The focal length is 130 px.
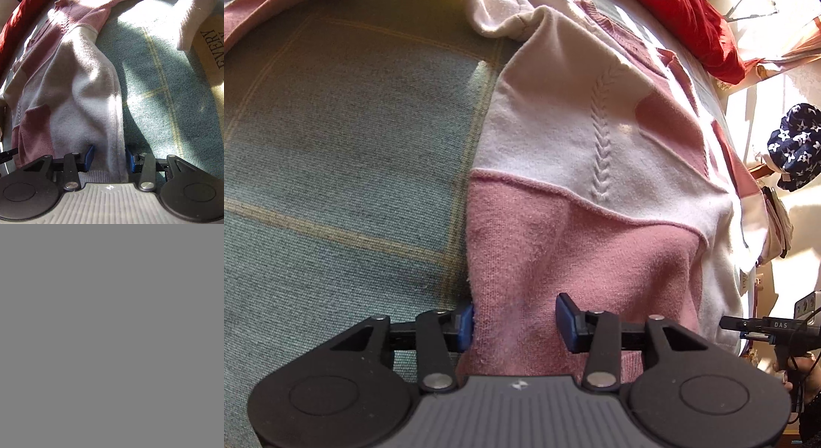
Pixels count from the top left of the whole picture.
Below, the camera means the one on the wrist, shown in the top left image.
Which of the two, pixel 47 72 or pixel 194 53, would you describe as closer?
pixel 194 53

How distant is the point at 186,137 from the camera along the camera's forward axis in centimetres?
11.5

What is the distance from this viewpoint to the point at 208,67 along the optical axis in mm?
107

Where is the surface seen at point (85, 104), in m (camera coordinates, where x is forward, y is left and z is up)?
(0.143, 0.030, 0.009)

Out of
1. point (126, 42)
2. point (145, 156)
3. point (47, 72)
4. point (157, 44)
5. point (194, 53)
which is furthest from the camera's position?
point (47, 72)

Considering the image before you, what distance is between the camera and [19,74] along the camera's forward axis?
304 millimetres

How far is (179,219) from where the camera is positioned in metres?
0.032

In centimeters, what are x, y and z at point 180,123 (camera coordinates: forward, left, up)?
(12.0, -7.0, -1.1)

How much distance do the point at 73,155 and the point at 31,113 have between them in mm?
191

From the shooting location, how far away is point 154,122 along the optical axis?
0.437 ft

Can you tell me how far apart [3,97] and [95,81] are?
0.478 meters

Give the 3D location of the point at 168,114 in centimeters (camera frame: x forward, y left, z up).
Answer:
(12.8, -6.0, -0.2)

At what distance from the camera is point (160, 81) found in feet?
0.444

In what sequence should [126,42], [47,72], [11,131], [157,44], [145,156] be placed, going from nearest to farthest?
[145,156], [157,44], [126,42], [47,72], [11,131]

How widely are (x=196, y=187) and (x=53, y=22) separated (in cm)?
42.7

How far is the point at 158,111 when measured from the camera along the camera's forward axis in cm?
13.4

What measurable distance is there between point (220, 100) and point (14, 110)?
0.511m

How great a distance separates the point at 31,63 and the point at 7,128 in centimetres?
32.0

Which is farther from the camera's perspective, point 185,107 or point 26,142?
point 26,142

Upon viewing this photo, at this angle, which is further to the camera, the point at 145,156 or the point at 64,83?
the point at 64,83

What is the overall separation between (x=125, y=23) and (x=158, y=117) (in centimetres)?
14.9

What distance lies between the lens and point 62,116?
17.8cm

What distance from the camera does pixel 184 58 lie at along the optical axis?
122 mm
